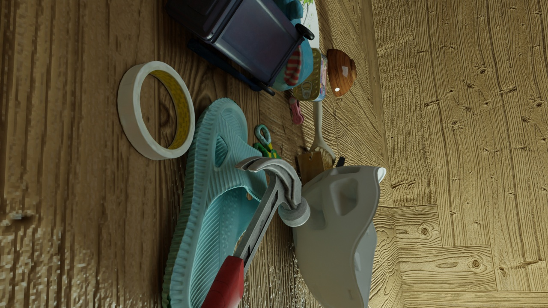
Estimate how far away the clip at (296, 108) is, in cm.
78.9
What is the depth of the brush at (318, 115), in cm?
82.7
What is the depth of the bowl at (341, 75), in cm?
119.4
